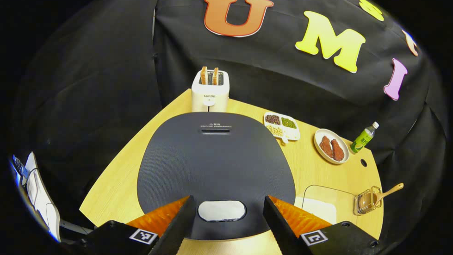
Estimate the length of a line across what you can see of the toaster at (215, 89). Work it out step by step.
Actual span ≈ 11.0 cm
Endpoints: (191, 89), (229, 89)
Apparent span = 229 - 191 = 38 px
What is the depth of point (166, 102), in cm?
83.6
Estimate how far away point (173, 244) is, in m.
0.075
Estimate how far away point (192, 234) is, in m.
0.129
